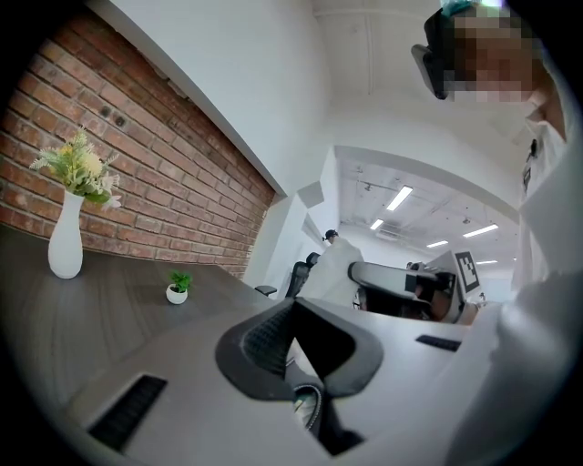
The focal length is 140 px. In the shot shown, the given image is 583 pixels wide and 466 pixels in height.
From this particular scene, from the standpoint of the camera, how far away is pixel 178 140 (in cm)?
40.2

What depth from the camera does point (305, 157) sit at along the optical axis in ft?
3.809

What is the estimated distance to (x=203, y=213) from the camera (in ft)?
2.100

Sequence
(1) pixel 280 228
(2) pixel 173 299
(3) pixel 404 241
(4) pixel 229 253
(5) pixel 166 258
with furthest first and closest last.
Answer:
1. (3) pixel 404 241
2. (1) pixel 280 228
3. (4) pixel 229 253
4. (5) pixel 166 258
5. (2) pixel 173 299

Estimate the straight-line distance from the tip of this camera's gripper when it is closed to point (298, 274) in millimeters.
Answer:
1221

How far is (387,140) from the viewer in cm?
106.4

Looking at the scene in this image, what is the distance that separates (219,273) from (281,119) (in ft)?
3.307

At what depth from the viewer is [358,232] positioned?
187.50 inches

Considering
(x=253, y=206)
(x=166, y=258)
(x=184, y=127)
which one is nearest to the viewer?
(x=184, y=127)

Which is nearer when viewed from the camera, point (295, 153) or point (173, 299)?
point (173, 299)

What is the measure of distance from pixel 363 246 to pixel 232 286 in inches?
193.37

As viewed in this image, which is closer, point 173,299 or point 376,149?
point 173,299

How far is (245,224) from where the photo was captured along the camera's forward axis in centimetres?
96.9

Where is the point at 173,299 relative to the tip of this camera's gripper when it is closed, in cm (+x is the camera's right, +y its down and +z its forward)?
(-34.7, 13.8, 18.2)

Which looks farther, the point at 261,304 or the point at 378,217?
the point at 378,217

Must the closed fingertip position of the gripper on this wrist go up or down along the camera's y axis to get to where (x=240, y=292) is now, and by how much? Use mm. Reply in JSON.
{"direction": "down", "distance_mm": 223}

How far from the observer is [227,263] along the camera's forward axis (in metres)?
0.897

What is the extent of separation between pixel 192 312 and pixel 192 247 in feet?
1.407

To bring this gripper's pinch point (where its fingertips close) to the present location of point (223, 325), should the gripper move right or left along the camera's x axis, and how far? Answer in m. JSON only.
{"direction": "left", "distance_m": 0.207}

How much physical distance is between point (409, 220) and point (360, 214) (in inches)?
65.38

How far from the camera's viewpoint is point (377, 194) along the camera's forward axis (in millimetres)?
3201

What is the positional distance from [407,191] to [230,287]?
3369mm

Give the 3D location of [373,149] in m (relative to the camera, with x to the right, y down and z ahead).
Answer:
(0.784, -0.810, 1.097)

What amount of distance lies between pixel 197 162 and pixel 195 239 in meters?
0.389

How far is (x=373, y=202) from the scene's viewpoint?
3.610 metres

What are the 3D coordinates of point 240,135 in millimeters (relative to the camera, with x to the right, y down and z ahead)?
(-248, -458, 536)

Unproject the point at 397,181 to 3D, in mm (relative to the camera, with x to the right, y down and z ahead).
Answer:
(2279, -1123, 2462)
